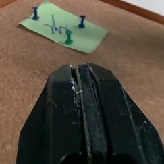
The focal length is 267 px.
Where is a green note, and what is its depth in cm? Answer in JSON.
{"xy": [63, 27], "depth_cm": 27.0}
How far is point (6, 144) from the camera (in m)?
0.155
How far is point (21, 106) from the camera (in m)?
0.180
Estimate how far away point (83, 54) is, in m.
0.238
